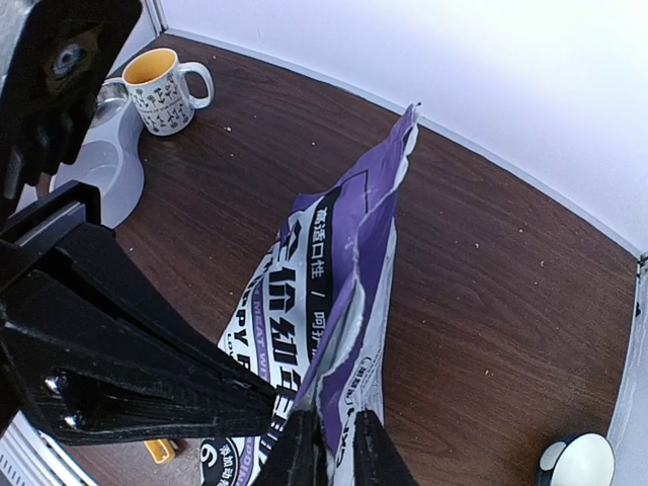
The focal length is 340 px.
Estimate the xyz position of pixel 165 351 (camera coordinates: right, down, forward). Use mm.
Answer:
(-43, 29, 80)

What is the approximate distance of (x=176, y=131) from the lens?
49.6cm

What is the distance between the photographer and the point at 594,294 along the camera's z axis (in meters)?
0.426

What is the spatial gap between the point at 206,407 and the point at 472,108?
54.7 cm

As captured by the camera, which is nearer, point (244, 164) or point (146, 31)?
point (244, 164)

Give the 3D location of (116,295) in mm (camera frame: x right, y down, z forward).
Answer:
(-58, 15, 81)

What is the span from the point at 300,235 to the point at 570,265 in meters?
0.473

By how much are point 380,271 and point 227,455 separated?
0.543 ft

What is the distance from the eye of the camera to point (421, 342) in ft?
1.280

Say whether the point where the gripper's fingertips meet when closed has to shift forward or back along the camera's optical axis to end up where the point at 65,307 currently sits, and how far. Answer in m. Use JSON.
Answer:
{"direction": "back", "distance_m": 0.026}

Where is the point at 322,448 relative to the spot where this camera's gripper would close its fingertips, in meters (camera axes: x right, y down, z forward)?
(-0.003, 0.000, -0.013)

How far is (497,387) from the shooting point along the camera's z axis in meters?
0.369

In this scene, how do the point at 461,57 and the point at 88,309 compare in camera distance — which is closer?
the point at 88,309

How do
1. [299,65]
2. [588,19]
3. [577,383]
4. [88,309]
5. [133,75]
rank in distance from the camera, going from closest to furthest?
1. [88,309]
2. [588,19]
3. [577,383]
4. [133,75]
5. [299,65]

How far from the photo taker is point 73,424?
0.076m

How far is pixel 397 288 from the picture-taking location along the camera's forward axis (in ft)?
1.371

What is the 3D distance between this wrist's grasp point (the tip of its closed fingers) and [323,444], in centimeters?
1.2

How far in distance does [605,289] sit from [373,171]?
52.2cm

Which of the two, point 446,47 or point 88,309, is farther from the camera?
point 446,47

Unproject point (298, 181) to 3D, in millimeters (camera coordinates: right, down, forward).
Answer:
(-43, -82, 474)

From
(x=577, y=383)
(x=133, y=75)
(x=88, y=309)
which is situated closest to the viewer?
(x=88, y=309)

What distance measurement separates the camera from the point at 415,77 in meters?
0.500

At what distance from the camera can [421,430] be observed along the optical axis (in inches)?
13.61

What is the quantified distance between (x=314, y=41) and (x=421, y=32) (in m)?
0.199

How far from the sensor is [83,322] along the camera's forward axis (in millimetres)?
68

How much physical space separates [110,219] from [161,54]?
25.7 cm

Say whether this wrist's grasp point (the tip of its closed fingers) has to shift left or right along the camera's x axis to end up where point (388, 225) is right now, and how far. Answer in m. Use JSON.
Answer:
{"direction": "right", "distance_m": 0.019}
